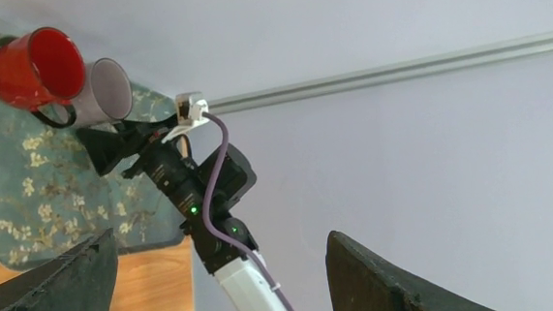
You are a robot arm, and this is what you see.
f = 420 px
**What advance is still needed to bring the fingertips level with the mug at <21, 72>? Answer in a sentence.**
The gripper's remaining advance to be level with the mug at <21, 72> is 0.330 m.

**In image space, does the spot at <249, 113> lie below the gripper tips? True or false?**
False.

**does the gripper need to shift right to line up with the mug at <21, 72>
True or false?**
false

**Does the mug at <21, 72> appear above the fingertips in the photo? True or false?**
True.

